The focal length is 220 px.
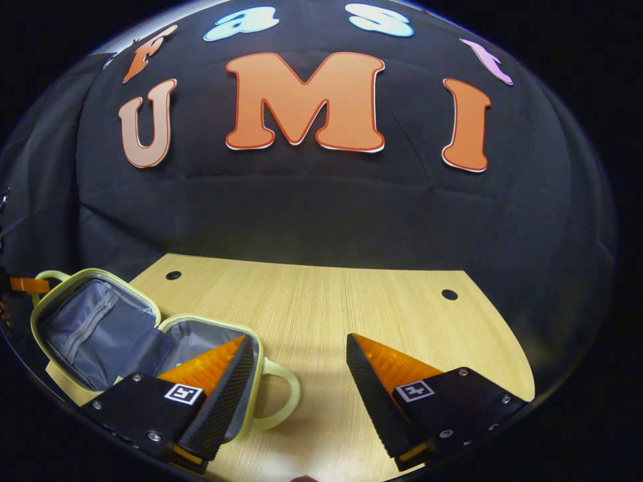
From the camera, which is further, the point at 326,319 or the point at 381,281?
the point at 381,281

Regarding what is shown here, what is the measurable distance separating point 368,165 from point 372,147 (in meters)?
0.050

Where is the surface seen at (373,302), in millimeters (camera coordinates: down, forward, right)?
(180, 523, 138)

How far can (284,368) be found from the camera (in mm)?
321

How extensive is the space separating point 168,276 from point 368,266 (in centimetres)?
64.2

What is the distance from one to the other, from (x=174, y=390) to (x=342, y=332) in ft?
1.376

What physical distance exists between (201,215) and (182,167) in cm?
17.6

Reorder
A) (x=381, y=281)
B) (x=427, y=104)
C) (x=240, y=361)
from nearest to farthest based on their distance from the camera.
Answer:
(x=240, y=361) < (x=427, y=104) < (x=381, y=281)

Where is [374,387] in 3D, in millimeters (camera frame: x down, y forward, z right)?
(83, 83, 30)

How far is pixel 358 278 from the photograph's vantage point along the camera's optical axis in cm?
61.9

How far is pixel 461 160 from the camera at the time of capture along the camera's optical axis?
1.438 feet

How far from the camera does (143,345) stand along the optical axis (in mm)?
233

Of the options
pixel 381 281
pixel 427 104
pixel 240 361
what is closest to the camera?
pixel 240 361

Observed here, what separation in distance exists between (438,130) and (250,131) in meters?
0.454

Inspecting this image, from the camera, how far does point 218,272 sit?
60.1cm

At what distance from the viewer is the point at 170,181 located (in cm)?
48.8

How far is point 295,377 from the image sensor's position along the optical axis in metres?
0.307

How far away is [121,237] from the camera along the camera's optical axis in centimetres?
57.8

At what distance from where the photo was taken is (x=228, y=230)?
1.936ft

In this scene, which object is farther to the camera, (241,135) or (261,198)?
(261,198)

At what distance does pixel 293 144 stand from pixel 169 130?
358 mm

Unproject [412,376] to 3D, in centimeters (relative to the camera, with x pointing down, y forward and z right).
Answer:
(7.8, 8.3, 5.0)

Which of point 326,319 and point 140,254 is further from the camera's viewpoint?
point 140,254
